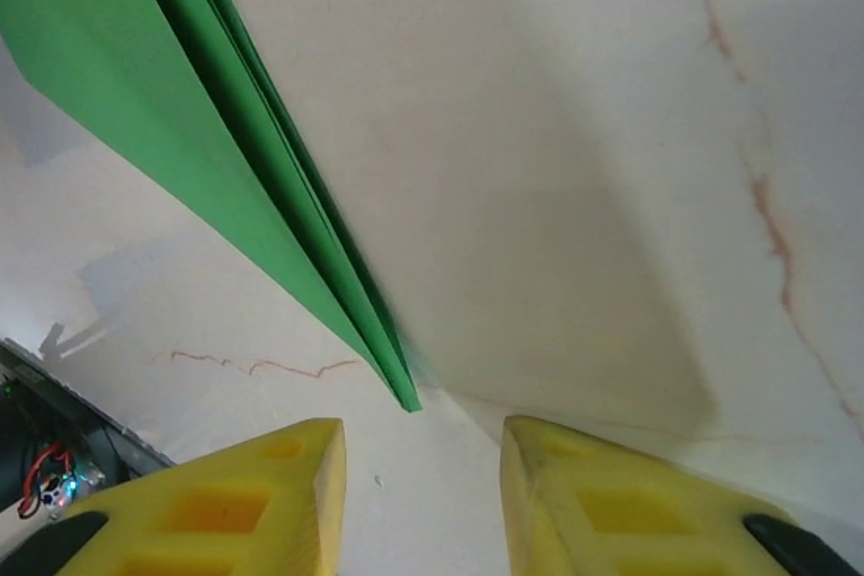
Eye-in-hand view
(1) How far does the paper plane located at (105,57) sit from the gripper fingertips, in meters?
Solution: Roughly 0.099 meters
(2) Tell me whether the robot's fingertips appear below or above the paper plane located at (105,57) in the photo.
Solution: Below
